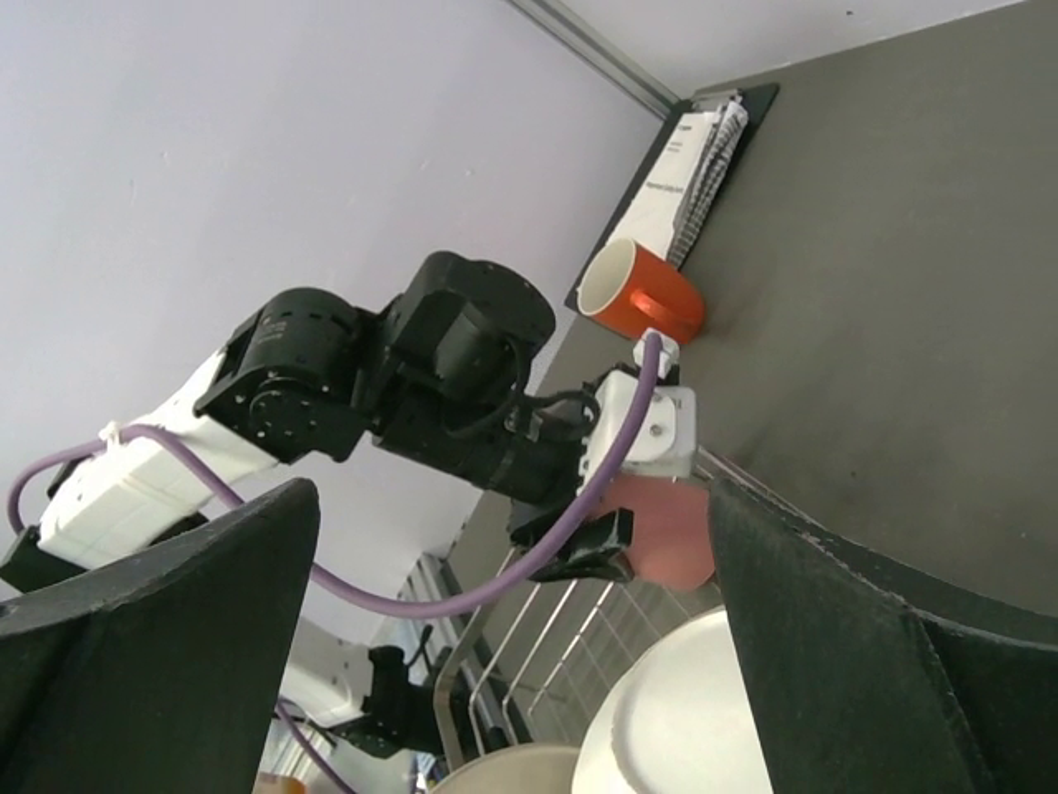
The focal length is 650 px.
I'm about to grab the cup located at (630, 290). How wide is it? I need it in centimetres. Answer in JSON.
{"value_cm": 7.7}
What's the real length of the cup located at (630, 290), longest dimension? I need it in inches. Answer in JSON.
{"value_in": 5.0}
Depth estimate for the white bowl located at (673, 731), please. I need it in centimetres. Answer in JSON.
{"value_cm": 30.4}
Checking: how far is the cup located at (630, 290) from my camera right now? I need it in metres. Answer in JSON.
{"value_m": 0.573}
